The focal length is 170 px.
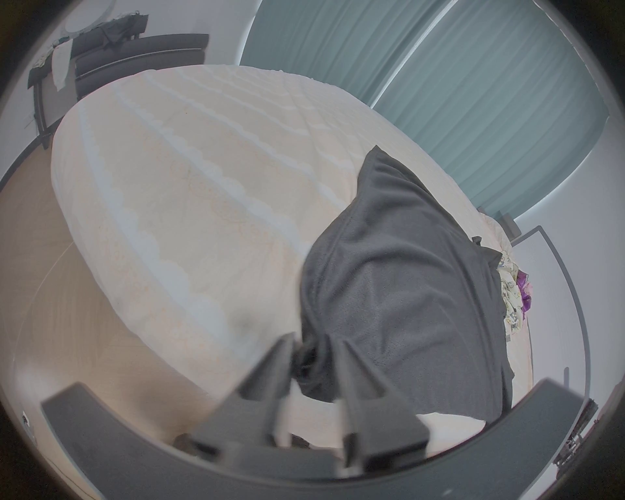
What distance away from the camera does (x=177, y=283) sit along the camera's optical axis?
0.080m

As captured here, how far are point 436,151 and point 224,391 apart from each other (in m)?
1.823

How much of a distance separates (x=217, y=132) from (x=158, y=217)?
126 mm

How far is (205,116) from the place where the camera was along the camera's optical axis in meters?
0.159

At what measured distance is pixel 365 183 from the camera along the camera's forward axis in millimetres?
214

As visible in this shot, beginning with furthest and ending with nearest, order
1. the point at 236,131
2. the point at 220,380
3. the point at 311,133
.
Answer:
1. the point at 311,133
2. the point at 236,131
3. the point at 220,380

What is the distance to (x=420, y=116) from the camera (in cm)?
101.1

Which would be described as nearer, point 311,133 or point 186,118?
point 186,118

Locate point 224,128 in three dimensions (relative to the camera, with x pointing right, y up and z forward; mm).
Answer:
(-104, 146, 160)

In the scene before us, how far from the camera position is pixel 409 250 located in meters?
0.172

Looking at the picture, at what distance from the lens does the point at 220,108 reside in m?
0.181

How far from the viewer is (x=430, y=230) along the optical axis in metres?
0.240

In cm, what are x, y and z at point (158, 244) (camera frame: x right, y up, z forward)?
(-9.5, 0.4, 8.2)

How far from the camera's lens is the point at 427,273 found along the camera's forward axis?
17.7 cm

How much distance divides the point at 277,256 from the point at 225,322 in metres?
0.053

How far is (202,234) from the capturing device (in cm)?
9.8

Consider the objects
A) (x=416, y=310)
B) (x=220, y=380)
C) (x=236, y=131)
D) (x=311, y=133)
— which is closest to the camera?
(x=220, y=380)

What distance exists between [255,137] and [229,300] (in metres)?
0.186

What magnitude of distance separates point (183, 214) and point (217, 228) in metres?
0.028

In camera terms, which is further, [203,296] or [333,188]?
[333,188]

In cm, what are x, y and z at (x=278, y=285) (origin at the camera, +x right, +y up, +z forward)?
(-2.1, -2.2, 10.5)

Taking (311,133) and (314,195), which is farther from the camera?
(311,133)

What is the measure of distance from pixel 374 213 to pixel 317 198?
0.243 feet
